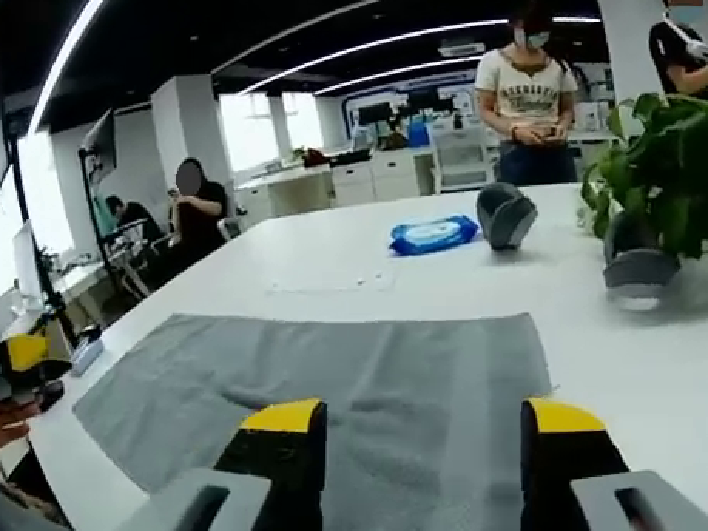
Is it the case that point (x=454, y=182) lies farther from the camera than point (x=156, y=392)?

yes

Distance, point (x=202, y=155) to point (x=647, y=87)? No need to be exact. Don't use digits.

five hundred fifty-four centimetres

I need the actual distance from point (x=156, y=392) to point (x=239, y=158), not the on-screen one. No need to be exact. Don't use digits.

five hundred sixty-eight centimetres

